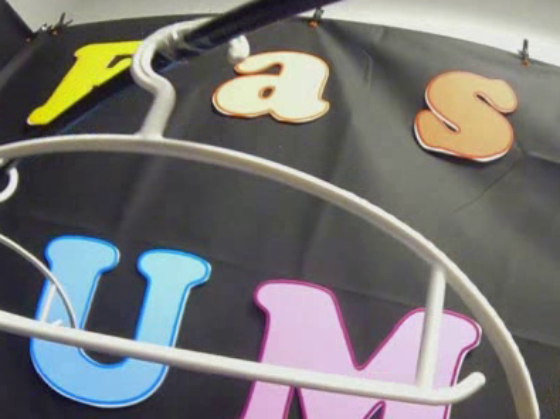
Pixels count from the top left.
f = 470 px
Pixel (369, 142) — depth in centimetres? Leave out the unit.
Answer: 79.1
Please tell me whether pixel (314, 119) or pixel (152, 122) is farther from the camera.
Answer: pixel (314, 119)
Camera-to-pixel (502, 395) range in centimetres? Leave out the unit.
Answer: 56.1
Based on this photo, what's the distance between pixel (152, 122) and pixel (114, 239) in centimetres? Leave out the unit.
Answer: 59.4
